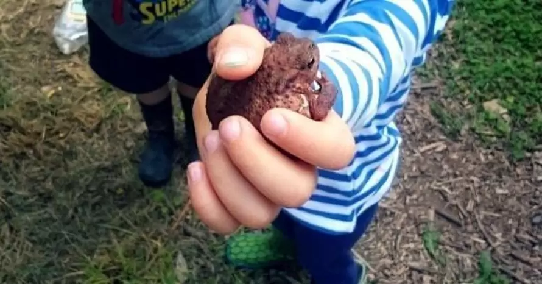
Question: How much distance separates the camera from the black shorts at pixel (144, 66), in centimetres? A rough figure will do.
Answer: 245 cm.

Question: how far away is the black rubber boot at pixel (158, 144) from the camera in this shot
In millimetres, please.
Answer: 2737 mm.

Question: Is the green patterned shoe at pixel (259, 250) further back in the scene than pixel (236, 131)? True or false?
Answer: True.

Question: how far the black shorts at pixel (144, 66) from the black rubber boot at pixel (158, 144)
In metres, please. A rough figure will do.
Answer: 0.32 m.

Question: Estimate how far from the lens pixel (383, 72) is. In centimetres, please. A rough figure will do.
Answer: 167 cm.

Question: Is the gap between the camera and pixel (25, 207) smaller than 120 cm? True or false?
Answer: False.

